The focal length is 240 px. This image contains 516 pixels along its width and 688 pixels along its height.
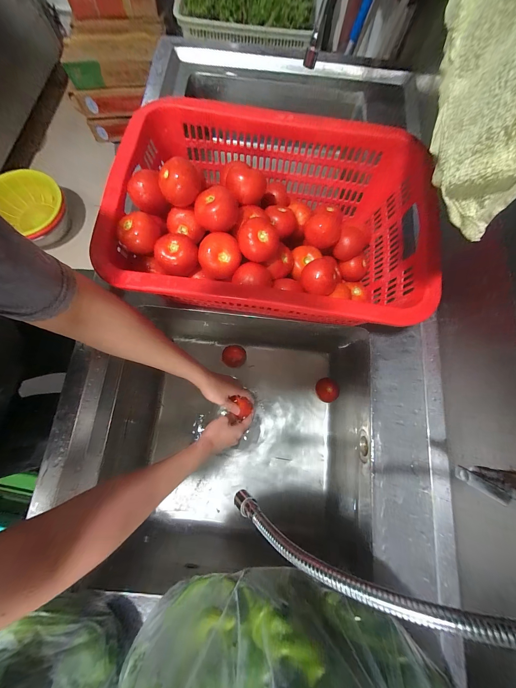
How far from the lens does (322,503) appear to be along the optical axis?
0.611 meters

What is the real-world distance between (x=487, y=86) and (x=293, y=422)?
65.4 cm

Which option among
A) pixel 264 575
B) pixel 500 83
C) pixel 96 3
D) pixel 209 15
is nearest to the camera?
pixel 500 83

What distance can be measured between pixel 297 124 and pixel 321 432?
0.688m

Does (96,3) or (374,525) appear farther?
(96,3)

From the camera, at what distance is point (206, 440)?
468 millimetres

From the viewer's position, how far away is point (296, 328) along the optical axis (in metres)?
0.589

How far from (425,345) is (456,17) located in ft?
1.488

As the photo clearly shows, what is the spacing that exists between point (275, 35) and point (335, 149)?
78.9 centimetres

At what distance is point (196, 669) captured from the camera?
0.251m

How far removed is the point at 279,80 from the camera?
65.7 centimetres

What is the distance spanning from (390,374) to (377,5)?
1.483m

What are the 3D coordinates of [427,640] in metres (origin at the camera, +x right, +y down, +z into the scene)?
(0.278, 0.488, 0.399)

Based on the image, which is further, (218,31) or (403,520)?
(218,31)

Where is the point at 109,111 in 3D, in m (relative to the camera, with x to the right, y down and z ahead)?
(-0.704, -1.096, 1.146)

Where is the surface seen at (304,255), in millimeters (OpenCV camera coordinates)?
(87, -164, 449)

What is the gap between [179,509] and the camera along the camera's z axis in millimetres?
630

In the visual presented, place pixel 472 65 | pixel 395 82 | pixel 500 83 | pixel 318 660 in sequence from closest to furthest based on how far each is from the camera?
pixel 500 83
pixel 472 65
pixel 318 660
pixel 395 82

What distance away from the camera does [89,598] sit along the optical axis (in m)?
0.371

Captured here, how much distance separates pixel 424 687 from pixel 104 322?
58.9 centimetres

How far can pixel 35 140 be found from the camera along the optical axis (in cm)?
135.4

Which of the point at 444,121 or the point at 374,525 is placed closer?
the point at 444,121

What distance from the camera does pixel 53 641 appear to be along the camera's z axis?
31.8cm
